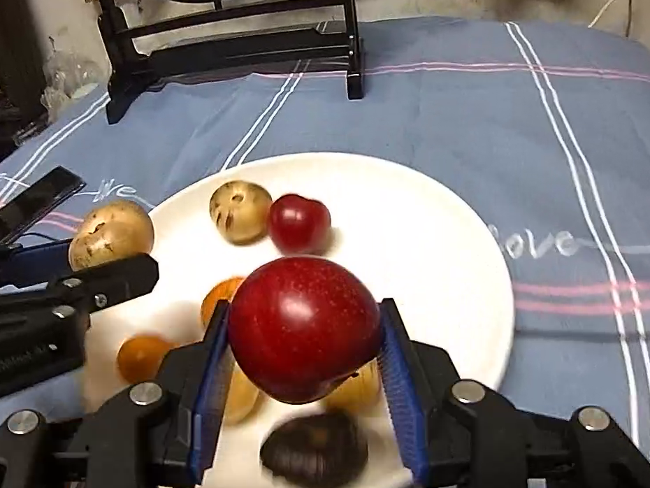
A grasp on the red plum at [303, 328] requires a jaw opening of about 3.5 cm.
